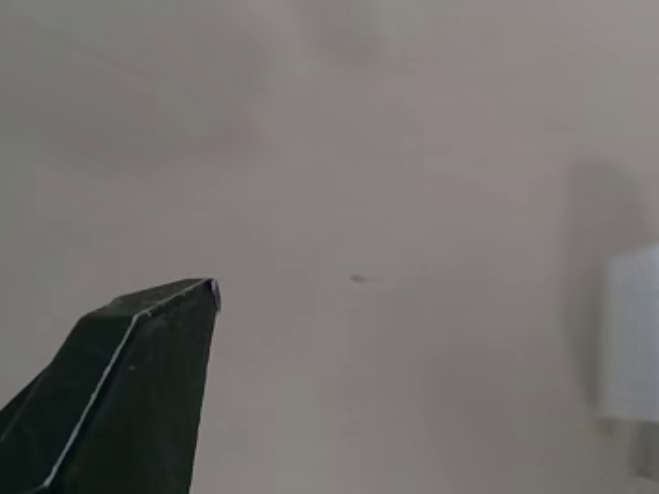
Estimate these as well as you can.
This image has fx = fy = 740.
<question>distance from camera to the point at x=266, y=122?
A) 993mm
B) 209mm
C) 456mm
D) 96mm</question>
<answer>B) 209mm</answer>
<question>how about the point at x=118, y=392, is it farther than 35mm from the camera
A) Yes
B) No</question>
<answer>A) Yes</answer>
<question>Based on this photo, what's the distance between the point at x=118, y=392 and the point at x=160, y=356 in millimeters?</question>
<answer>12mm</answer>
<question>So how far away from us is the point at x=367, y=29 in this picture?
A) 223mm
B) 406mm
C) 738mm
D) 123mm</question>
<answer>A) 223mm</answer>
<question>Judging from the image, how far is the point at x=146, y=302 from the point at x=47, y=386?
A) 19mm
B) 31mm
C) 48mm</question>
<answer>A) 19mm</answer>
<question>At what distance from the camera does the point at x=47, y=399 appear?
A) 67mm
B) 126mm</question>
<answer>A) 67mm</answer>
